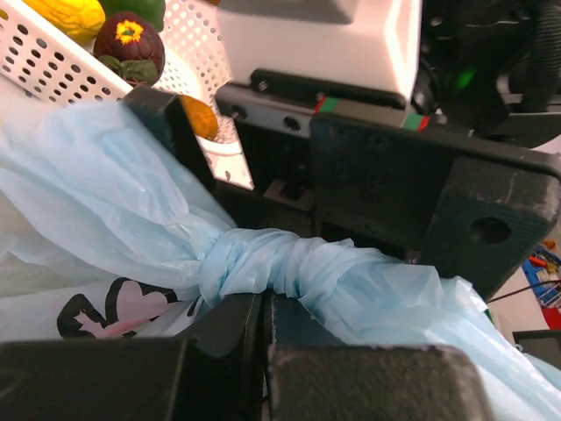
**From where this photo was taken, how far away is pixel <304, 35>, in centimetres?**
9.6 cm.

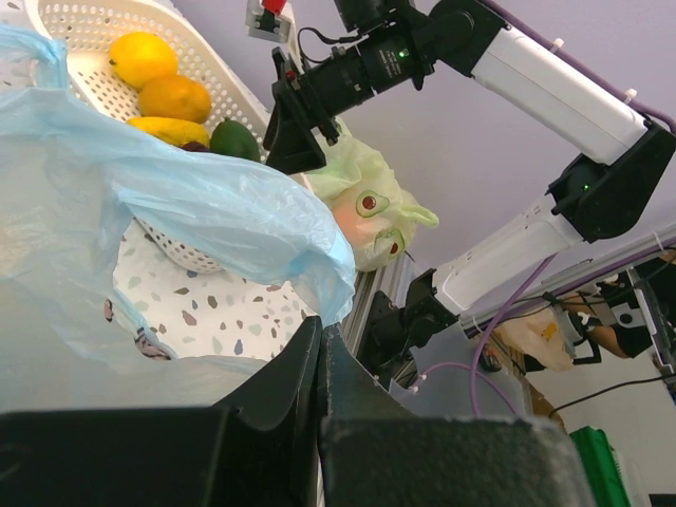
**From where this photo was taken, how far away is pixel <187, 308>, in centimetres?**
44.8 cm.

